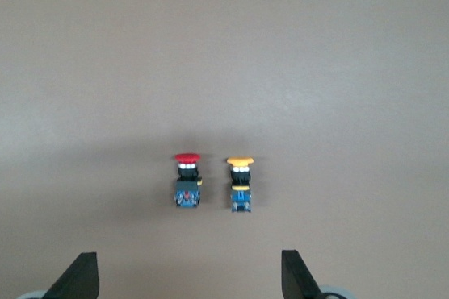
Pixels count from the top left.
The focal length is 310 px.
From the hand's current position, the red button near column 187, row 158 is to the left.
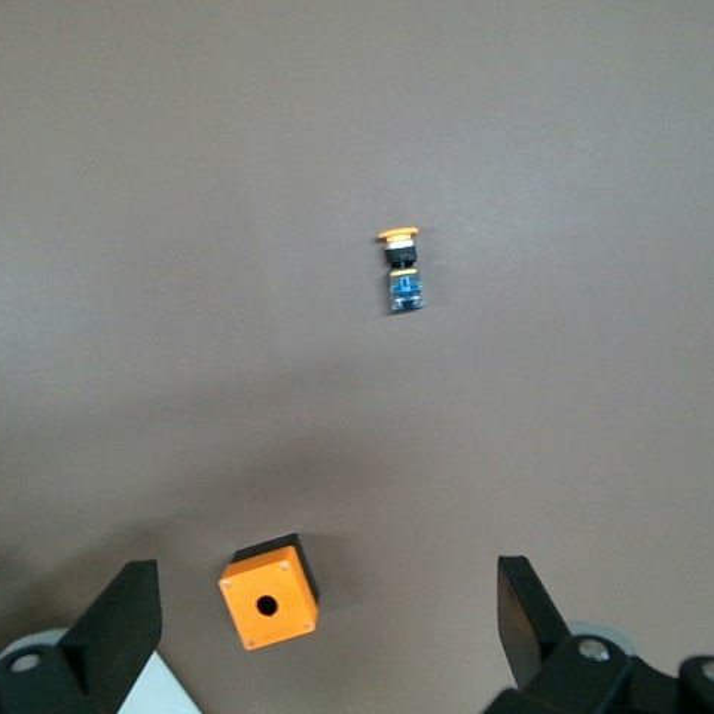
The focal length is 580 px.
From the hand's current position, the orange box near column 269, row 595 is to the left.
